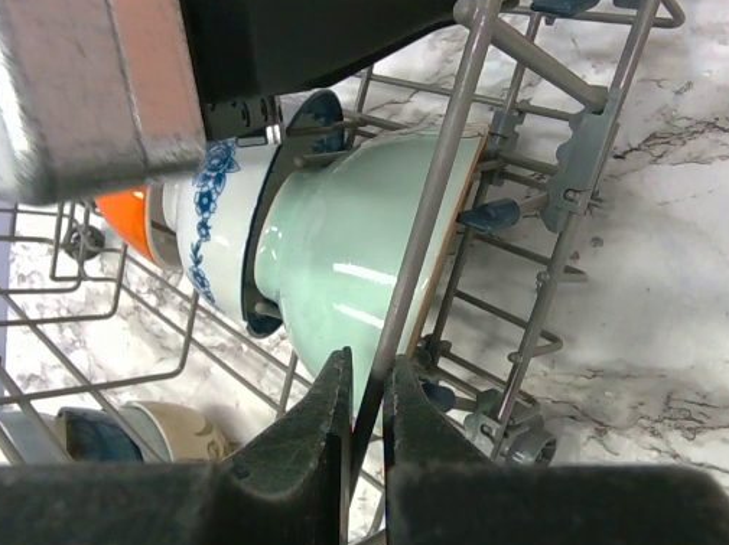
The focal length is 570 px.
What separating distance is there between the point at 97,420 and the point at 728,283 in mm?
362

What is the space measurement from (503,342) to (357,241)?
14.2 centimetres

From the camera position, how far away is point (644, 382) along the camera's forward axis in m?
0.238

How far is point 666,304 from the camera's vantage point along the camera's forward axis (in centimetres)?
23.3

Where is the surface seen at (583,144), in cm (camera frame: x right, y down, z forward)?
(6.9, -4.0, 17.5)

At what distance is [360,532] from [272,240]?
0.735 feet

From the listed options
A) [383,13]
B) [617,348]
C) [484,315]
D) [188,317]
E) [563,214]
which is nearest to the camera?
[383,13]

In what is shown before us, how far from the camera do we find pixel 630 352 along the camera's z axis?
0.795 ft

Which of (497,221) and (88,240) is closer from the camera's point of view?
(497,221)

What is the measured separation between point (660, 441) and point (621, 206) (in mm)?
104

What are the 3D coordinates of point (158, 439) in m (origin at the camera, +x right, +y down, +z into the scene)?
(-0.134, 0.109, 0.373)

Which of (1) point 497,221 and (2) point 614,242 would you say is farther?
(2) point 614,242

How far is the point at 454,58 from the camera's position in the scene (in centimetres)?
30.7

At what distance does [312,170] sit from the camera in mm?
207

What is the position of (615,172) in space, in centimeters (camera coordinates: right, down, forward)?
(11.3, -4.5, 24.9)

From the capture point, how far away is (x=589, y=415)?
0.831 ft

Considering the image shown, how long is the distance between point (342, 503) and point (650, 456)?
7.59 inches

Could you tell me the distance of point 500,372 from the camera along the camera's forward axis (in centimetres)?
28.4

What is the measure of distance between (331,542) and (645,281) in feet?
0.667

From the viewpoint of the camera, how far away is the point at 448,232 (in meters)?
0.154

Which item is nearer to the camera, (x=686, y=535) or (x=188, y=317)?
(x=686, y=535)

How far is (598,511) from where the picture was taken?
31 mm

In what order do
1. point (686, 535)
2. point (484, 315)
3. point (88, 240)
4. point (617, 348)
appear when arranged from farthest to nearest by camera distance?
point (88, 240) → point (484, 315) → point (617, 348) → point (686, 535)
